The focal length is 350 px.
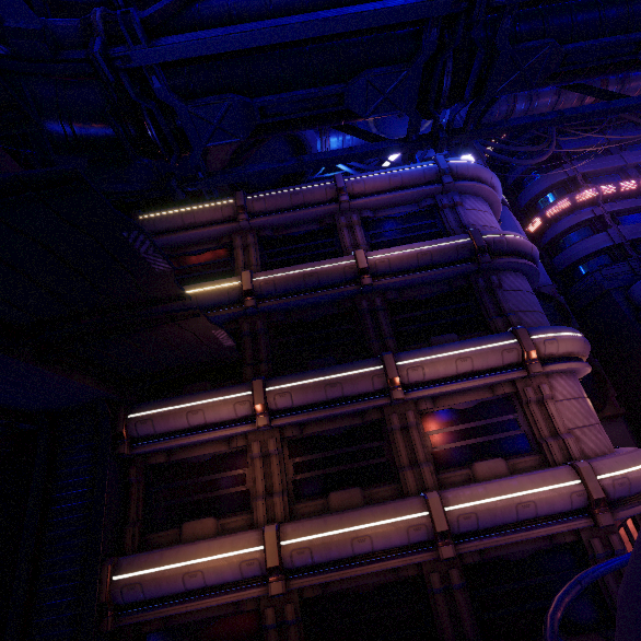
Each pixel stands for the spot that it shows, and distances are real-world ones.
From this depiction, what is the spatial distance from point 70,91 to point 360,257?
10.7 metres

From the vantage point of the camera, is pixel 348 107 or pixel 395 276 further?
pixel 395 276

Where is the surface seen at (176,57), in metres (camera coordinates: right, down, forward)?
(-1.88, -3.46, 4.50)

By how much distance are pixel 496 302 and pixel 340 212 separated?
8.07m

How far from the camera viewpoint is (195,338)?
10739 millimetres

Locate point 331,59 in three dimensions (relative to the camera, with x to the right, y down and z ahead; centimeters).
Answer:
(19, -429, 559)

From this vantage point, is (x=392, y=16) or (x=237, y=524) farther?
(x=237, y=524)

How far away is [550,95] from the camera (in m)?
28.5

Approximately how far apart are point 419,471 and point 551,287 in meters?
17.3

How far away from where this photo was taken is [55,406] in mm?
12002

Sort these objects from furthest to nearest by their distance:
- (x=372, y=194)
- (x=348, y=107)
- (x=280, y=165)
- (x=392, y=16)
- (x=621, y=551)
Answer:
(x=372, y=194) > (x=621, y=551) > (x=280, y=165) > (x=348, y=107) > (x=392, y=16)

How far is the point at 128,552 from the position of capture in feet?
37.9

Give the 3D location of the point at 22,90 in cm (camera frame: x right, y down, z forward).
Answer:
(-394, -305, 459)

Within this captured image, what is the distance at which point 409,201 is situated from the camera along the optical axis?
16931mm

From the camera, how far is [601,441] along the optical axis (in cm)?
1253

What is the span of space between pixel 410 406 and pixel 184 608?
30.3 feet

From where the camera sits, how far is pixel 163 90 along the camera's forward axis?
4875mm

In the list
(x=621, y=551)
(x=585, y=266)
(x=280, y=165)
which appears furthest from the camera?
(x=585, y=266)

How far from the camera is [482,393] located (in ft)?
43.2

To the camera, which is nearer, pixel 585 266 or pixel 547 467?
pixel 547 467

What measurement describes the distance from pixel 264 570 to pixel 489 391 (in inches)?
380

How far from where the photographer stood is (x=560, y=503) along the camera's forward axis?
10651 mm

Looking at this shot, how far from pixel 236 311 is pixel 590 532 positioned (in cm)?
1410
